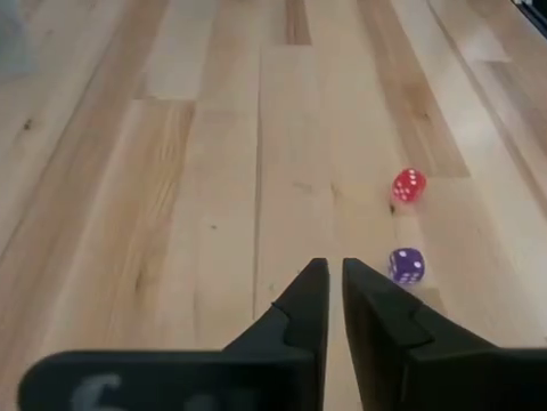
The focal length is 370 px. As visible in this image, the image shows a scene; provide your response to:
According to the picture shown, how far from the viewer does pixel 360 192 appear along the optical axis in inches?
8.37

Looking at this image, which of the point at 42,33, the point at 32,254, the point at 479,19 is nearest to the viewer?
the point at 32,254

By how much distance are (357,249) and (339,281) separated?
0.282ft

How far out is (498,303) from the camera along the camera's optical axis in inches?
6.64

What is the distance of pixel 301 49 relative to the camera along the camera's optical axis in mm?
311

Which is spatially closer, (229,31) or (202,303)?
(202,303)

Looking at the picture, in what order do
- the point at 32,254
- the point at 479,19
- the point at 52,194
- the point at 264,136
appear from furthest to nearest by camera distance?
the point at 479,19 > the point at 264,136 > the point at 52,194 > the point at 32,254

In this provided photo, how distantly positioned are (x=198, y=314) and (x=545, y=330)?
16.0cm

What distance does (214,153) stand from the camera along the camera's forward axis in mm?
232

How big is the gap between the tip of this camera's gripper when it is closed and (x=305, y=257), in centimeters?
7.8

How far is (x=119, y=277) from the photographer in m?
0.180

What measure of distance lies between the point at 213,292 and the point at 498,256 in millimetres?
148

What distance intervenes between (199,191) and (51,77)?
16.2 cm

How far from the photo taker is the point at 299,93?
0.273 meters

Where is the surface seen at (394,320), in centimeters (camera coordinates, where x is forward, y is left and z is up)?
(6.6, -2.2, -2.1)

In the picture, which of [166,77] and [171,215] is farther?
[166,77]

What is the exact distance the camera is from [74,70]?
11.33 inches

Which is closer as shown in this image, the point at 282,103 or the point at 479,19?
the point at 282,103

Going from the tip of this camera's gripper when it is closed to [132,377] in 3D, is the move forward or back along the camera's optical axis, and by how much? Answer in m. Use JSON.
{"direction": "back", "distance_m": 0.072}

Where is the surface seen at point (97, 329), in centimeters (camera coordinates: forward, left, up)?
(16.5, 7.5, -5.3)

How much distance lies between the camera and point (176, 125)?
0.249 m

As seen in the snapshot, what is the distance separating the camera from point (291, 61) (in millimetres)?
299

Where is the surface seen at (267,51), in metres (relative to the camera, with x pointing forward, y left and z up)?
(0.308, 0.005, 0.127)

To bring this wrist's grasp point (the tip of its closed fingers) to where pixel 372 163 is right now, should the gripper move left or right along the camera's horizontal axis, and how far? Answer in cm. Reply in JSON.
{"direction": "right", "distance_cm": 4.3}

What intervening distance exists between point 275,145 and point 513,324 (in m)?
0.163

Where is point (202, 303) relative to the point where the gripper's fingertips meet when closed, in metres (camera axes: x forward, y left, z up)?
(0.064, 0.052, -0.024)

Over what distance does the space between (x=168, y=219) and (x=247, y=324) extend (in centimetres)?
7.3
